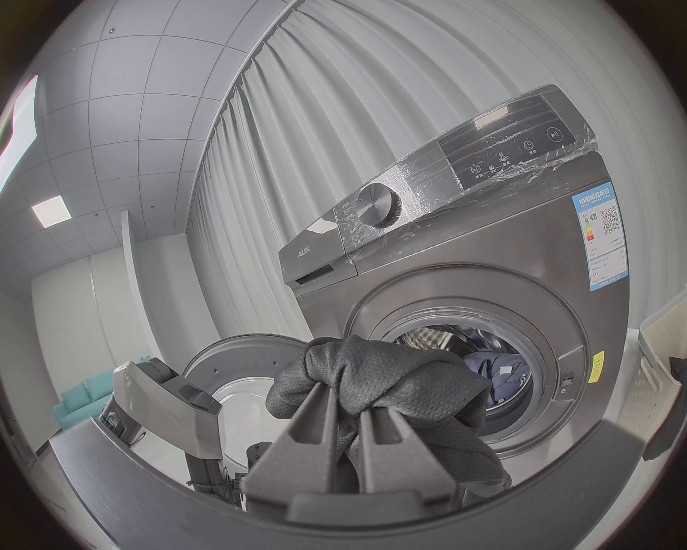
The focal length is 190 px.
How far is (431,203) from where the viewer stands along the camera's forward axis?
0.204m

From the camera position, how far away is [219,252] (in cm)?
212.1

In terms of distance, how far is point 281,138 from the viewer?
1013 mm

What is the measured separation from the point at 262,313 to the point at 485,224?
1.860 metres

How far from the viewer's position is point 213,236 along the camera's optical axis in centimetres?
216.5

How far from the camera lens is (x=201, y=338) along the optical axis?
3.069 metres

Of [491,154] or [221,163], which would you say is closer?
[491,154]

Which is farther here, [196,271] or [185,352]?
[196,271]

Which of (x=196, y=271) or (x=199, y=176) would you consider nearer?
(x=199, y=176)

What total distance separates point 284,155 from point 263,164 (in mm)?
268

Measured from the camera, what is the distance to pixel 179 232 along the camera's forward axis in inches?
131.62

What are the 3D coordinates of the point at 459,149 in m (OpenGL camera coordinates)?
(0.135, 0.148, -0.172)

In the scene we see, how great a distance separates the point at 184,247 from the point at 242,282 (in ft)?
9.937

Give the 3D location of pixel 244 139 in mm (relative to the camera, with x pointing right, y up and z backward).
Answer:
(-885, 1196, -1294)

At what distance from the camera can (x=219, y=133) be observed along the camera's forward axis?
1.601 metres

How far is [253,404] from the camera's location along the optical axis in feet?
1.013

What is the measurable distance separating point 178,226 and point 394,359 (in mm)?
4881
